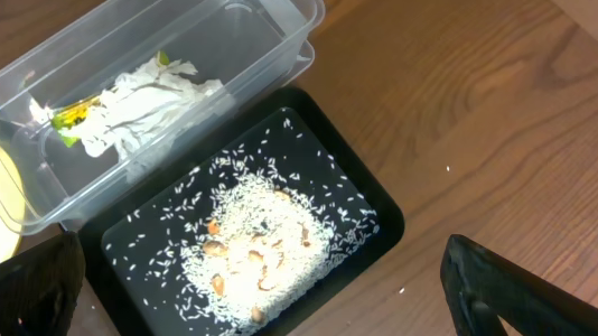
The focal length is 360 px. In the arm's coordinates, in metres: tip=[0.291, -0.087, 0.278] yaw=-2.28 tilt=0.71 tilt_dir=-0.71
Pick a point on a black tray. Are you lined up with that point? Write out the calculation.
Black tray: pixel (289, 102)
Going straight down, the gripper lands at: (258, 245)
Gap right in the picture ≈ 0.034 m
Gap up in the picture ≈ 0.153 m
Picture right, in the arm's axes = (cos(yaw), sin(yaw)) = (cos(-2.28), sin(-2.28)) = (-0.651, -0.759)
Picture up, in the arm's axes = (-sin(yaw), cos(yaw)) = (0.759, -0.651)
Move = gap right · picture right + gap up · picture up = 0.034 · (-0.651, -0.759) + 0.153 · (0.759, -0.651) = (0.094, -0.125) m
New position = tip + move = (0.291, -0.087) + (0.094, -0.125) = (0.385, -0.212) m
Distance to move = √(0.094² + (-0.125)²) = 0.156 m
Lined up (within 0.02 m)? 0.156 ≥ 0.02, so no
